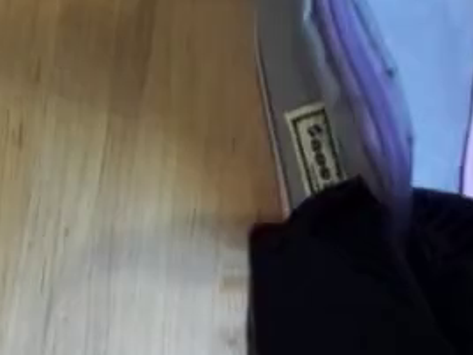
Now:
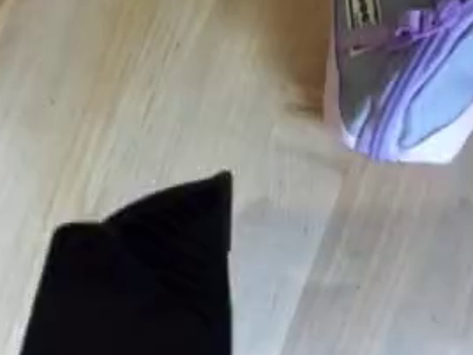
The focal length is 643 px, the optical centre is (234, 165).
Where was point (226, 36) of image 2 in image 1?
[128, 205]
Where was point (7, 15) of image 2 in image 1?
out of view
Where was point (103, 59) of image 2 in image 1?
out of view
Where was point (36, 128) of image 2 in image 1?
out of view
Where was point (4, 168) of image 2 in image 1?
out of view
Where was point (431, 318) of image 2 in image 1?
out of view
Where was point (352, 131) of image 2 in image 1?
hidden
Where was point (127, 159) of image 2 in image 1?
out of view
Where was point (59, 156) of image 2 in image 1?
out of view
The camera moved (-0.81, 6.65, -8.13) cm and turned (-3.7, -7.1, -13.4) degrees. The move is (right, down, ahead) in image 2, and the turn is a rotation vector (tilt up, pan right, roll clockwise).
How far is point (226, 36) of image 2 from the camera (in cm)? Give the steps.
Match in image 1: (128, 205)
Lens distortion: small
Without the rotation = (128, 205) rotated by (3.7, 7.1, 13.4) degrees = (207, 147)
Shift in y = 147 - 36 = 111 px
Pixels from centre = 147 - 165 = -18 px
Depth = (focal length * move down - pixels from centre * move ahead) / shift = (643 * 6.65 - (-18) * (-8.13)) / 111 = (4275.95 - 146.34) / 111 = 4129.61 / 111 = 37.2 cm
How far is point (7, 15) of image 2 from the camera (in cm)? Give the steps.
Match in image 1: out of view, so can't triangulate
Depth: about 40.1 cm
